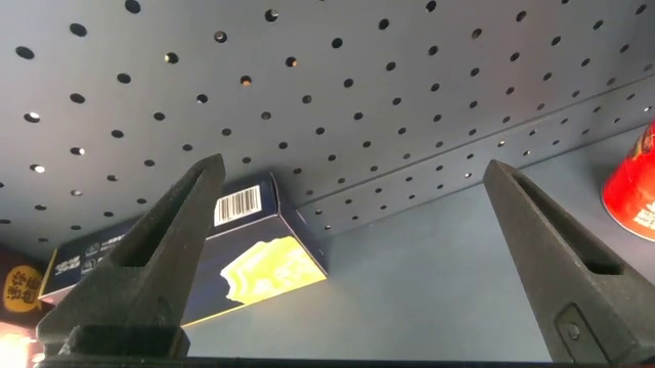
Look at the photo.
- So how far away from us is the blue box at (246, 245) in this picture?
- Close to 21.3 centimeters.
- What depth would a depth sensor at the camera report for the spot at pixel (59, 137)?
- The camera is 17.1 centimeters from the spot at pixel (59, 137).
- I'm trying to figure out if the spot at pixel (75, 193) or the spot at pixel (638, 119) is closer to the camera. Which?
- The spot at pixel (75, 193) is closer.
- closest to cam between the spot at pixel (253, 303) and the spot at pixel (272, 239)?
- It looks like the spot at pixel (272, 239) is nearer.
